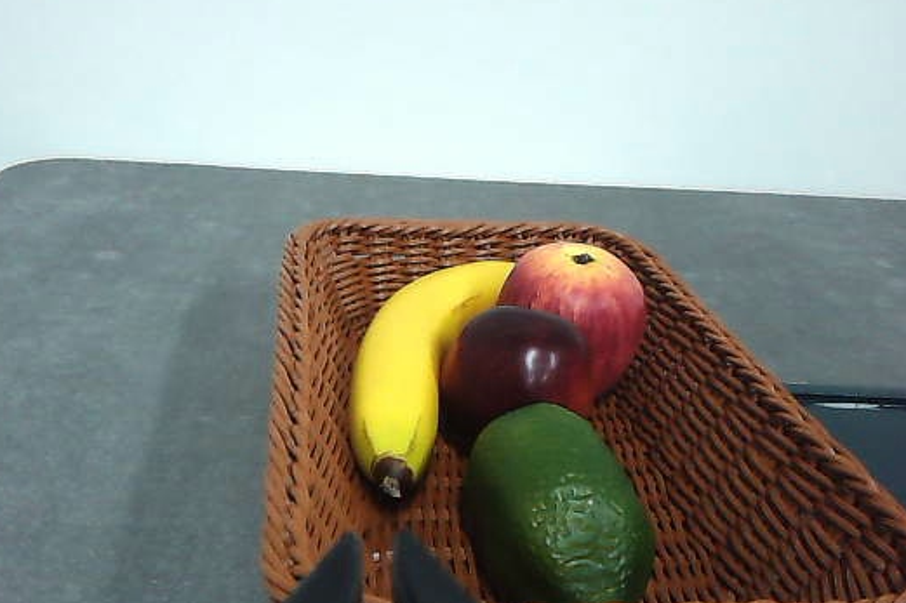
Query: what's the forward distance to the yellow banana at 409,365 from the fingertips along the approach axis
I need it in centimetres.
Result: 20.5
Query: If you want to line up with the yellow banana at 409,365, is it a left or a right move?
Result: right
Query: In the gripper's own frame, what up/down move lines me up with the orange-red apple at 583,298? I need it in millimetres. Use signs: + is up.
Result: -23
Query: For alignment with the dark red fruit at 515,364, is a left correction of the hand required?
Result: nope
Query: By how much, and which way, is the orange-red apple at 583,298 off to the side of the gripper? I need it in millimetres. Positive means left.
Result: -89
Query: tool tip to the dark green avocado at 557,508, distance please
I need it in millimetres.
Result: 134
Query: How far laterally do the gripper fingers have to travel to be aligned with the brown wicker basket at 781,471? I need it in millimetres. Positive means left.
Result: -142
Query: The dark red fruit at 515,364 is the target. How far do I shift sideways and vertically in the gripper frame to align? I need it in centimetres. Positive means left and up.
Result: -5.3, -3.8
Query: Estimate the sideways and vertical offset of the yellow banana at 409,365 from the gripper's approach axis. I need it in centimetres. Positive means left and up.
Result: -1.2, -4.5
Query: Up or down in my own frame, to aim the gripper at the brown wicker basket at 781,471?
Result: down
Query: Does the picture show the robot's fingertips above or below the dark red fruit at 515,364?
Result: below
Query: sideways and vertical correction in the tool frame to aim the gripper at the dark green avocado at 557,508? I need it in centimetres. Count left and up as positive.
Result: -5.4, -5.6
